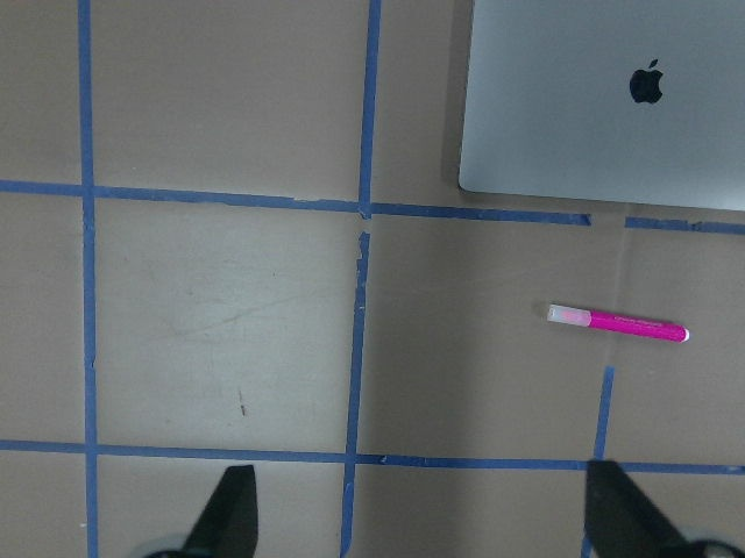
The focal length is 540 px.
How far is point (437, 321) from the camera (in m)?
0.499
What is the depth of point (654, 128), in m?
0.472
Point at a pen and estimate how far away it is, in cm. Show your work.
Position in the image: (618, 326)
Edges: (548, 311), (689, 335)
Size in pixels = sqrt((689 - 548)**2 + (335 - 311)**2) = 143 px
Actual size ~ 13.4 cm
Depth = focal length * actual size / size in pixels = 540 * 13.4 / 143 = 50.6 cm
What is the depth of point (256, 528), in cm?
14.7
